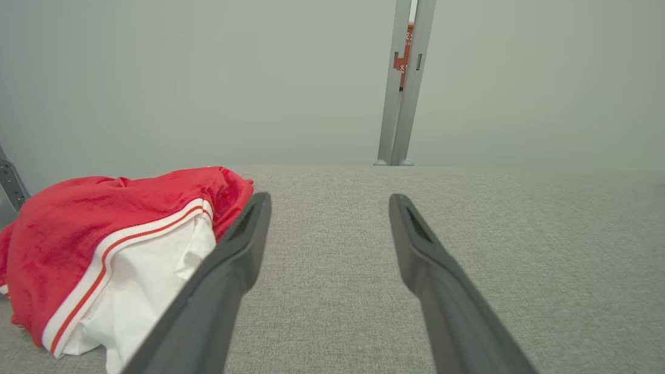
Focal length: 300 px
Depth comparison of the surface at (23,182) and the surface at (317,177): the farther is the surface at (23,182).
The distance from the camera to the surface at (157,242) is twenty-one centimetres.
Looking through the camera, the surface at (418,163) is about eighty centimetres away.
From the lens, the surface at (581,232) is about thirty-two centimetres away.
